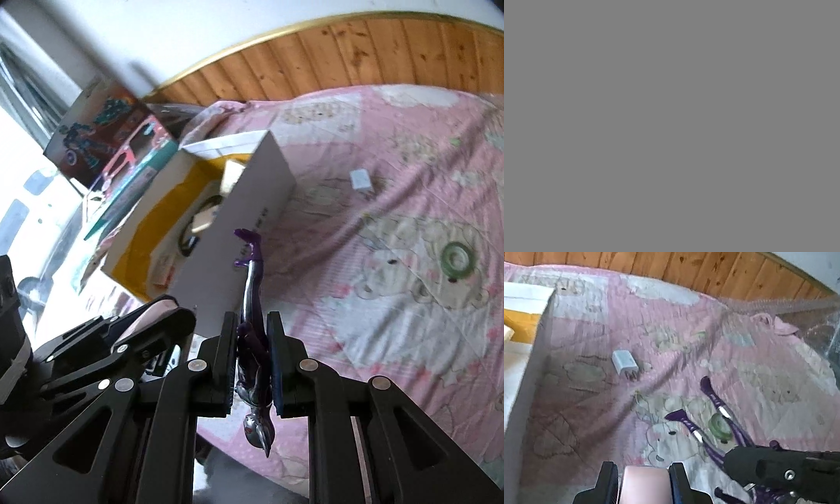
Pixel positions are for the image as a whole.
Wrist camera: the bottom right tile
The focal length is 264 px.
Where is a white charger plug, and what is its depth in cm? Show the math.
Position in the image: (624, 364)
Edge pixels: (617, 349), (633, 380)
Size in pixels = √((633 − 617)² + (380 − 349)²) = 35 px
Actual size ≈ 5.7 cm
Depth = focal length × actual size / size in pixels = 264 × 5.7 / 35 = 43.0 cm
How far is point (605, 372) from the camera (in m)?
0.421
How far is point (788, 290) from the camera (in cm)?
73.2
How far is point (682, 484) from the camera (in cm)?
10.0
